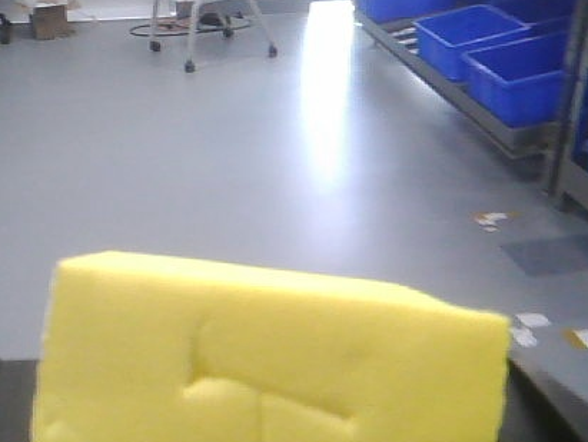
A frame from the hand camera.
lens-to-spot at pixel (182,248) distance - 2.1 m
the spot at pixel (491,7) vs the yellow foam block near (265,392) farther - The spot at pixel (491,7)
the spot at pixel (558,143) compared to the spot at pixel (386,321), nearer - The spot at pixel (386,321)
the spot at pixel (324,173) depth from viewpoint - 2.5 m
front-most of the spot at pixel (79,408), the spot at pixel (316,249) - The spot at pixel (79,408)
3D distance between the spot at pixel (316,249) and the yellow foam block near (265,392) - 2.0 m
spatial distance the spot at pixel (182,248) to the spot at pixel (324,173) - 0.7 m
